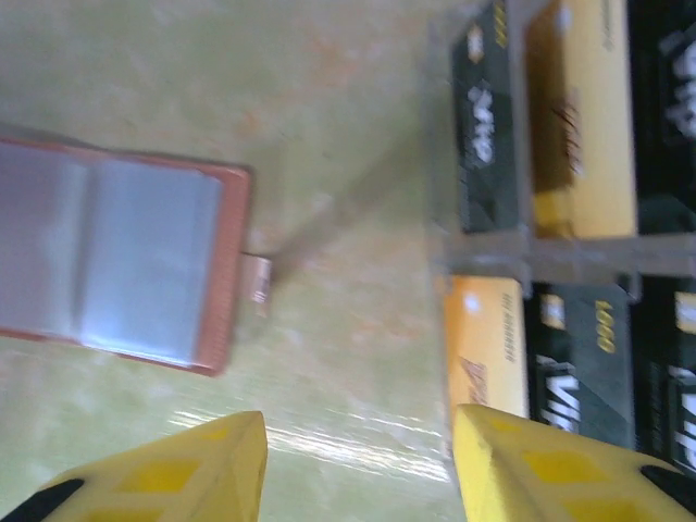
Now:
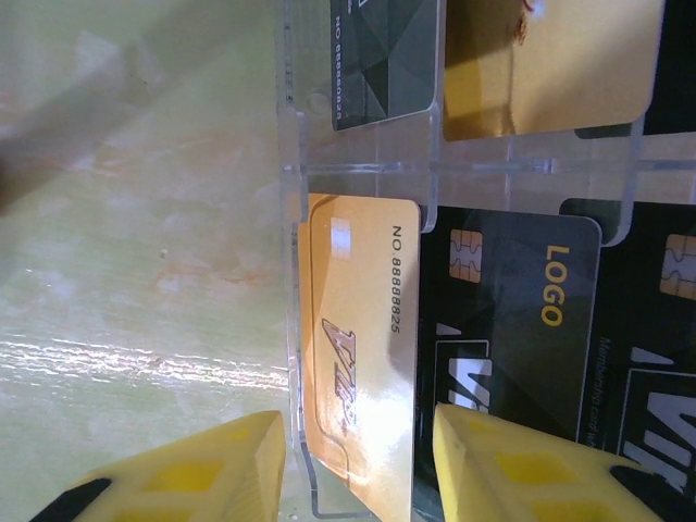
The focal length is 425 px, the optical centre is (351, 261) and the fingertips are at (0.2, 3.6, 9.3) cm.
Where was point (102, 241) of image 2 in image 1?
[319, 310]
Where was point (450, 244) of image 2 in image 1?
[541, 303]
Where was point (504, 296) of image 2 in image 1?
[578, 335]
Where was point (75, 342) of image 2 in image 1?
[300, 373]
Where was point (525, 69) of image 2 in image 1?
[577, 201]
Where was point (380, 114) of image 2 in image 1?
[493, 230]
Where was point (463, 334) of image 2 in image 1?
[556, 361]
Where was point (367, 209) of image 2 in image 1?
[486, 284]
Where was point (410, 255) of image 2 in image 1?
[515, 312]
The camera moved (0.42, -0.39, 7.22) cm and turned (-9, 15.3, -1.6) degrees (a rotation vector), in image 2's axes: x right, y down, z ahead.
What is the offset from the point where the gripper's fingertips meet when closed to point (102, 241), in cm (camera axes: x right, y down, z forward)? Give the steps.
In image 1: (319, 310)
Lens distortion: small
Without the rotation = (319, 310) rotated by (9, -15.3, 1.6) degrees = (199, 241)
Disparity in x = 199 − 102 = 97 px
Pixels from centre = 199 − 351 = -152 px
Depth = (focal length × move right − pixels from centre × move ahead) / disparity = (425 × 0.42 − (-152) × 7.22) / 97 = (178.5 − (-1097.44)) / 97 = 1275.94 / 97 = 13.2 cm
Right of the camera = (x − centre x) × depth / focal length = (102 − 351) × 13.2 / 425 = -7.7 cm
Down from the camera = (y − centre y) × depth / focal length = (241 − 261) × 13.2 / 425 = -0.6 cm
Offset = (right, down, depth) − fingertips = (-7.7, -0.6, 13.2) − (0.2, 3.6, 9.3) = (-7.9, -4.2, 3.9) cm
Between the fingers? no
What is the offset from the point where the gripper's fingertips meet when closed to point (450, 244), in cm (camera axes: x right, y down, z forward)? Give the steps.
In image 1: (541, 303)
Lens distortion: small
Without the rotation = (541, 303) rotated by (9, -15.3, 1.6) degrees = (416, 238)
Disparity in x = 416 − 450 = -34 px
Pixels from centre = 416 − 351 = 65 px
Depth = (focal length × move right − pixels from centre × move ahead) / disparity = (425 × 0.42 − 65 × 7.22) / (-34) = (178.5 − 469.3) / (-34) = -290.8 / (-34) = 8.6 cm
Right of the camera = (x − centre x) × depth / focal length = (450 − 351) × 8.6 / 425 = 2.0 cm
Down from the camera = (y − centre y) × depth / focal length = (244 − 261) × 8.6 / 425 = -0.3 cm
Offset = (right, down, depth) − fingertips = (2.0, -0.3, 8.6) − (0.2, 3.6, 9.3) = (1.8, -3.9, -0.7) cm
Between the fingers? no
